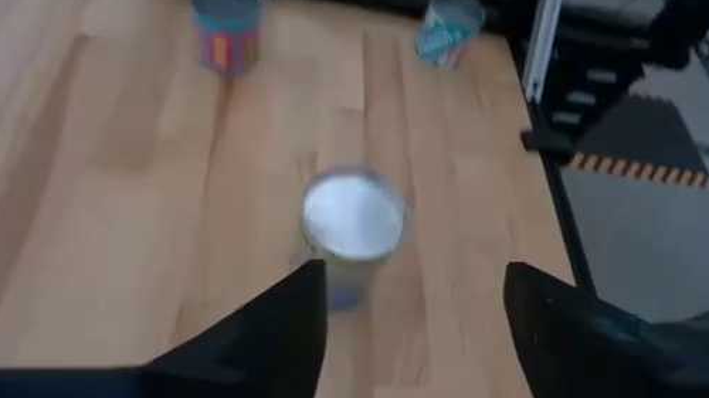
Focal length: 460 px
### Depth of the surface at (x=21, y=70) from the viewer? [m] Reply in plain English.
The camera sees the surface at (x=21, y=70) at a depth of 0.418 meters.

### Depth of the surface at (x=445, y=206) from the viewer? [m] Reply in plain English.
The camera sees the surface at (x=445, y=206) at a depth of 0.432 meters.

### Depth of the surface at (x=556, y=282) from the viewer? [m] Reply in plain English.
The camera sees the surface at (x=556, y=282) at a depth of 0.091 meters.

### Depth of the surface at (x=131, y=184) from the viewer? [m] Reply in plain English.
The camera sees the surface at (x=131, y=184) at a depth of 0.380 meters.

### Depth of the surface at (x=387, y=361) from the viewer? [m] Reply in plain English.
The camera sees the surface at (x=387, y=361) at a depth of 0.343 meters.

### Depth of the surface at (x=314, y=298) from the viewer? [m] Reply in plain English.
The camera sees the surface at (x=314, y=298) at a depth of 0.088 meters.

